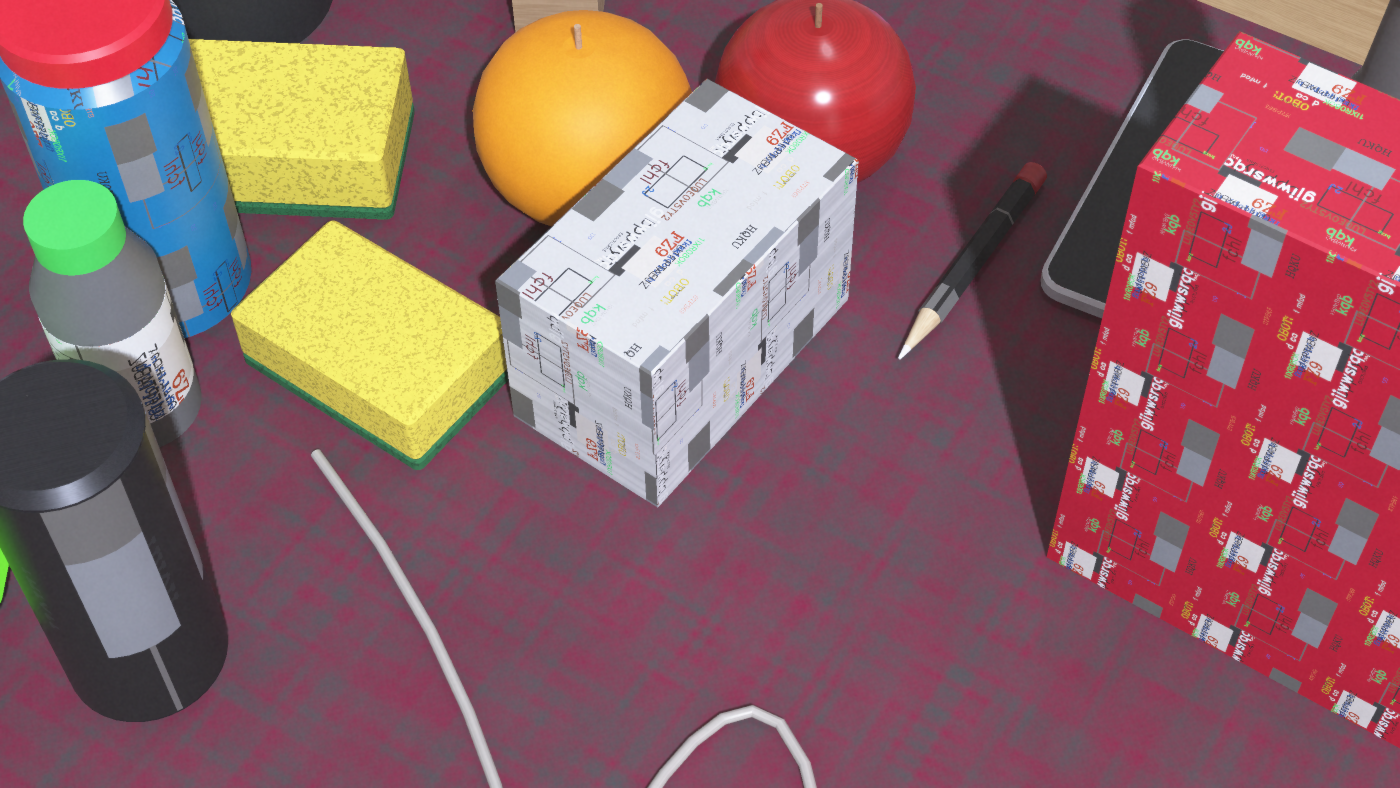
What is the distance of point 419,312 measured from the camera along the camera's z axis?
0.753 meters

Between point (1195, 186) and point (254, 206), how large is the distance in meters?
0.399

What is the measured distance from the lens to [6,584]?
2.372 feet

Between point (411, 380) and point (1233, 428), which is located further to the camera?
point (411, 380)

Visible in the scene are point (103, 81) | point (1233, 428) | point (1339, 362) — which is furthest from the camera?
point (103, 81)

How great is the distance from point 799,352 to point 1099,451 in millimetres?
148

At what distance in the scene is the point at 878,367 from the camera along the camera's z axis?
2.541 ft

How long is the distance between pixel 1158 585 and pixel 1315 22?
63.67 inches

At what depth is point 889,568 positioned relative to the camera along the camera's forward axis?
72.3cm

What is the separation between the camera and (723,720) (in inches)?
26.99

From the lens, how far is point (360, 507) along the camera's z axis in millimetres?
736

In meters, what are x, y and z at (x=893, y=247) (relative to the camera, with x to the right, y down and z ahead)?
(0.074, -0.056, 0.809)

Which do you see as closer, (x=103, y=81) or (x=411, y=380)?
(x=103, y=81)

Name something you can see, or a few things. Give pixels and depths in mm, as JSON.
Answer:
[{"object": "bottle", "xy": [109, 300], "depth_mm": 694}]

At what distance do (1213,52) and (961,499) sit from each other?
24.2 centimetres

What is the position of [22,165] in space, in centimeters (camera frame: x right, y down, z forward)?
(-26.9, -9.1, 83.8)

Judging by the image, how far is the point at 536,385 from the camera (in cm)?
73.3

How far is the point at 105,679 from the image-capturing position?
26.13 inches
